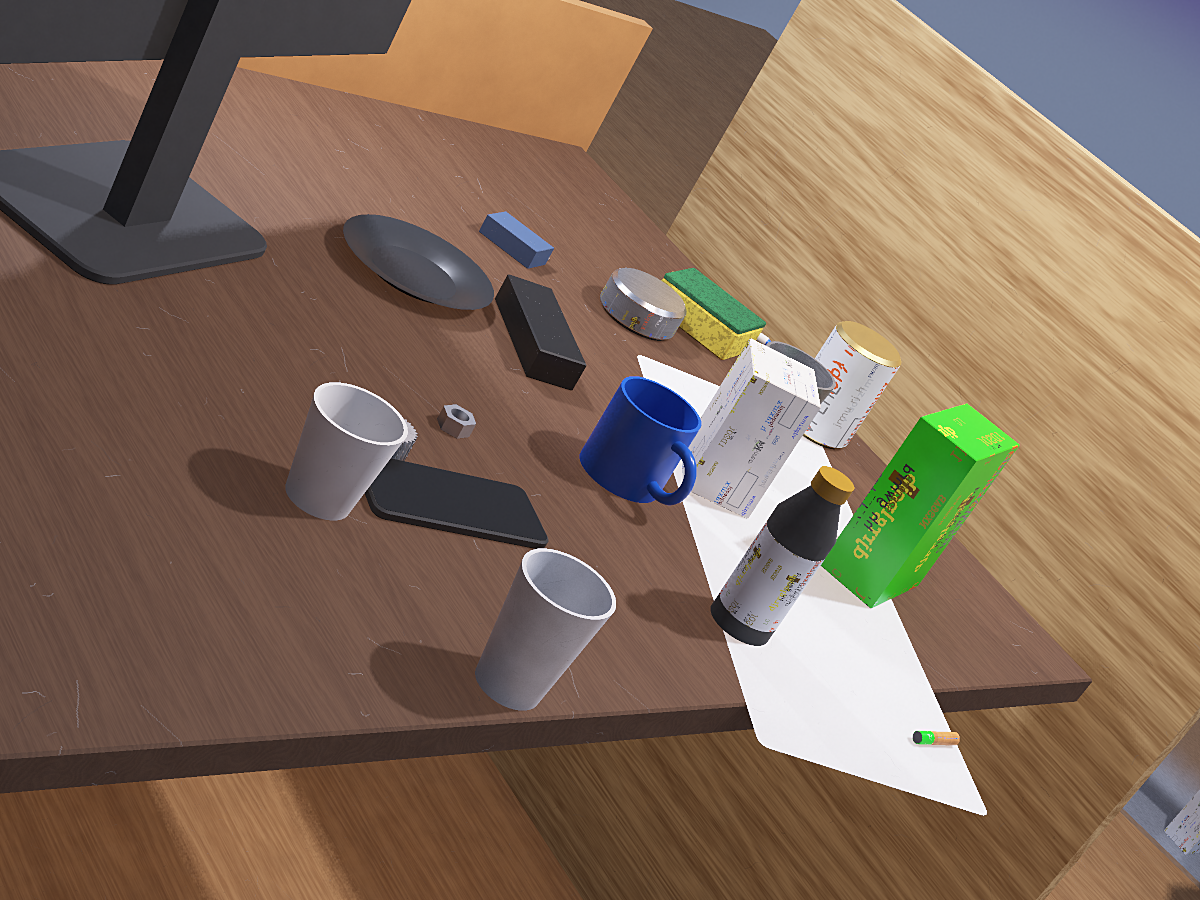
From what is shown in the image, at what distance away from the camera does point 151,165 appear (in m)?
1.377

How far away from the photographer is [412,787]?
8.010ft

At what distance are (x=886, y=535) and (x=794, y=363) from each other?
0.170m

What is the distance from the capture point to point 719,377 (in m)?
1.770

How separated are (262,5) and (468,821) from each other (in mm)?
1378

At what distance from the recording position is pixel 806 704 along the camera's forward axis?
4.360 ft

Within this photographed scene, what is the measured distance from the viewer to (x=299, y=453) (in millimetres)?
1204

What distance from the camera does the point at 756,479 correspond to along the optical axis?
1519 millimetres

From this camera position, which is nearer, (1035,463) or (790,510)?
(790,510)

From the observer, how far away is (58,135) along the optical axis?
1.498m

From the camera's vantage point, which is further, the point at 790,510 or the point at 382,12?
the point at 382,12

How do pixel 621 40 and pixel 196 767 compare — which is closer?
pixel 196 767

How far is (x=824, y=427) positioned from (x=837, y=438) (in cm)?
2.0

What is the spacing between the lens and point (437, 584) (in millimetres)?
1220

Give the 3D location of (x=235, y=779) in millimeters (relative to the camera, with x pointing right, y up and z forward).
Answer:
(-471, -426, 2285)

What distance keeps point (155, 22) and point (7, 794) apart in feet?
3.658

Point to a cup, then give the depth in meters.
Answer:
[542, 627], 1.104 meters

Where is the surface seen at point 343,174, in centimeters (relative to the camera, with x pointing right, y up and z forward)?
(-25.1, 26.9, 172.7)

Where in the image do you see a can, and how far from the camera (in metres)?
[855,379], 1.712 metres
